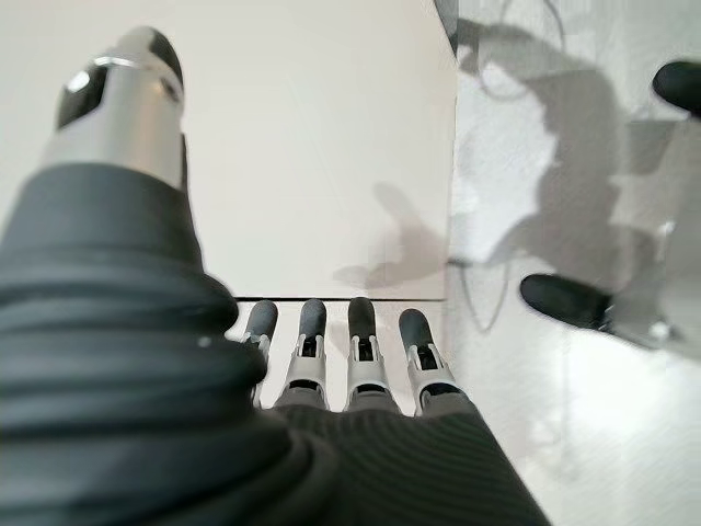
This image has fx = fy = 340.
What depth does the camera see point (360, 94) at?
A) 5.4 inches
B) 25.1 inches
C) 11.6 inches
C
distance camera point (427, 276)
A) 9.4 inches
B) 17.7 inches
B
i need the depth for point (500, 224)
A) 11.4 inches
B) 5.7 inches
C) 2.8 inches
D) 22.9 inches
D
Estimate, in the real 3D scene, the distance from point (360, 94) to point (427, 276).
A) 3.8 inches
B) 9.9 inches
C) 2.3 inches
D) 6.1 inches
B
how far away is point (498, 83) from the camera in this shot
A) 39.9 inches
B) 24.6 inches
B
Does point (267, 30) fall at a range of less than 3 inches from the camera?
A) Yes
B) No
B
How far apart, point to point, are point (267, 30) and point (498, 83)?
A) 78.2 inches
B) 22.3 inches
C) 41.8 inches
B
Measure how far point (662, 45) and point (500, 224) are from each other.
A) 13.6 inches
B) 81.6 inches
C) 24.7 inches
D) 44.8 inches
A
